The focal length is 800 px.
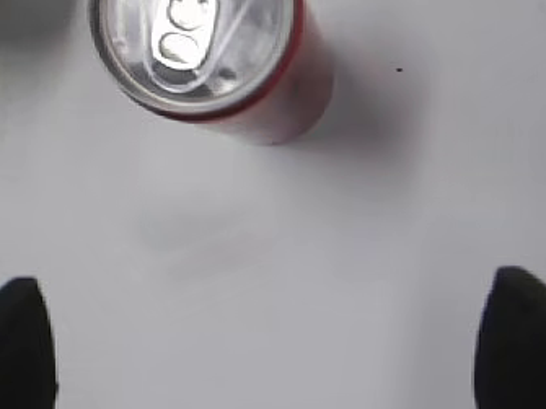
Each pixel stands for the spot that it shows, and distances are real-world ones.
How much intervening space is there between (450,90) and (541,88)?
36 mm

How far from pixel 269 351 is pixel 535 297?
239mm

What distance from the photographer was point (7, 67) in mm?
359

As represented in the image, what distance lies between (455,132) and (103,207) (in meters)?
0.15

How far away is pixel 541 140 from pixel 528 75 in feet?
0.09

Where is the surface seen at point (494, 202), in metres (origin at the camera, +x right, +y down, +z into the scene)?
(0.090, -0.001, 0.325)

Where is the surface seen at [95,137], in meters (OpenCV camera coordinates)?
(-0.078, -0.030, 0.352)

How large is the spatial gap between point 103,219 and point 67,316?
4.6cm

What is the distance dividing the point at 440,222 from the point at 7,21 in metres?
0.21

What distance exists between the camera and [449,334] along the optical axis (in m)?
0.33

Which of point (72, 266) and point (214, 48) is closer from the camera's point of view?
point (214, 48)

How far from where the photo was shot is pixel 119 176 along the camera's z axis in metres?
0.35

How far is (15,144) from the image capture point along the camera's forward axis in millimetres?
358

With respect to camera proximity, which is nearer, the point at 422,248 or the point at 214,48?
the point at 214,48

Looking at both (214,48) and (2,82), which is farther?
(2,82)

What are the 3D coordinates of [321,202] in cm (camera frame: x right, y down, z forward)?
(2.1, -0.1, 33.6)

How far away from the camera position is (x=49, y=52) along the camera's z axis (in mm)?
355

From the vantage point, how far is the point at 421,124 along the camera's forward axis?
1.079ft

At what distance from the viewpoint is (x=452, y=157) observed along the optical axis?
1.073 feet

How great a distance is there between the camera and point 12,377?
4.09 inches

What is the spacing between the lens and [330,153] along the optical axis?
33.5 cm
